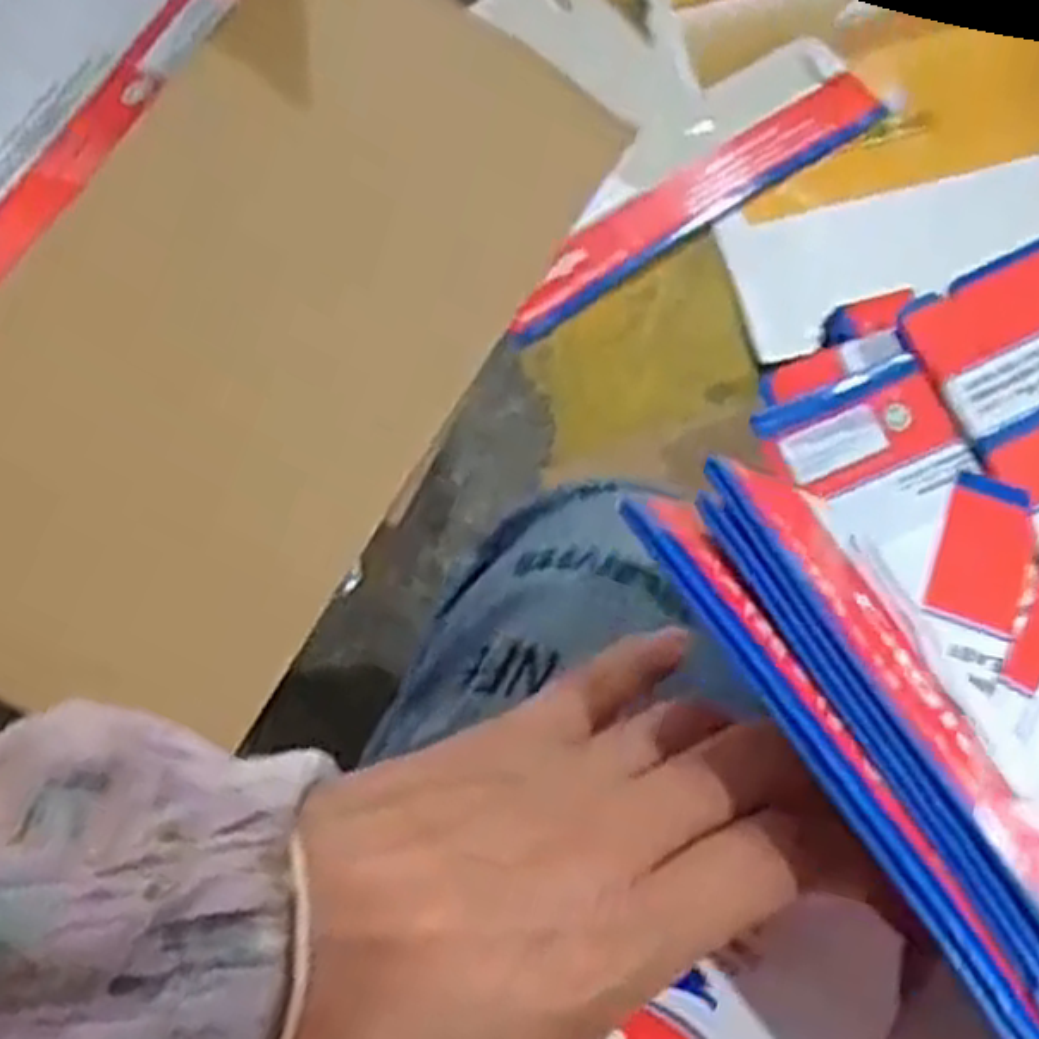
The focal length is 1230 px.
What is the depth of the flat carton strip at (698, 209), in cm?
94.1
